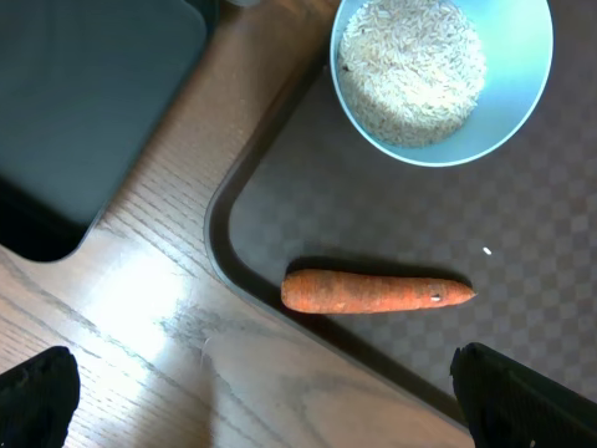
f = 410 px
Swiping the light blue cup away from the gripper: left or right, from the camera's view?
right
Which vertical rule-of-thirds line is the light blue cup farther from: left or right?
left
